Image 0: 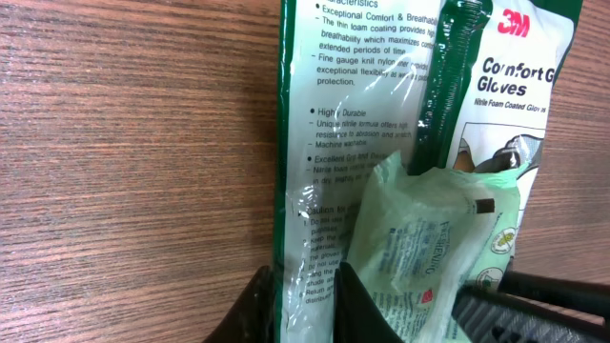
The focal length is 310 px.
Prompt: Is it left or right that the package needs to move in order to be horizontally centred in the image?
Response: left

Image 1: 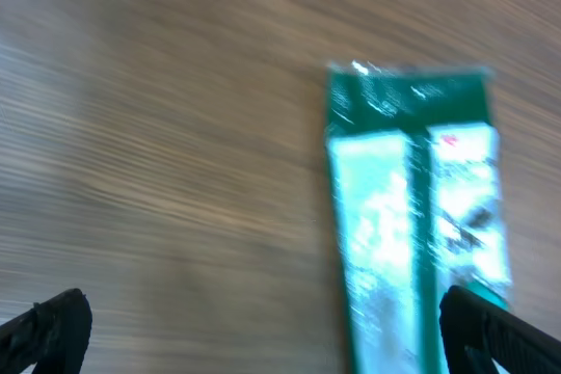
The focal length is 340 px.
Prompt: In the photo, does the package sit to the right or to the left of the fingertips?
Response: right

